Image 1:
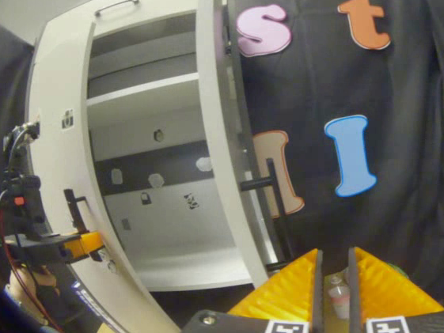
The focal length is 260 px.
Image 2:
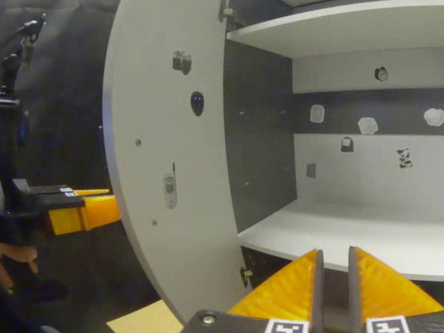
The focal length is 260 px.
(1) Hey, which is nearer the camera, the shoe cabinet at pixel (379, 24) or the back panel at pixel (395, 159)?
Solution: The shoe cabinet.
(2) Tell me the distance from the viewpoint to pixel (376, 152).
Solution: 0.513 metres.
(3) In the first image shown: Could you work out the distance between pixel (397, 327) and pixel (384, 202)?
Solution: 0.847 metres.
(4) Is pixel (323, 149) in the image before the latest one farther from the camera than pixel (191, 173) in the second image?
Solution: Yes.
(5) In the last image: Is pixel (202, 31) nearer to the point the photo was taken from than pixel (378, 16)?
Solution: No.
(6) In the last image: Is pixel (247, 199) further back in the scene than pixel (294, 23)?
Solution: Yes.
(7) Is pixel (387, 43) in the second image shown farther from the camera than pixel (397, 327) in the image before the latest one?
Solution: Yes.
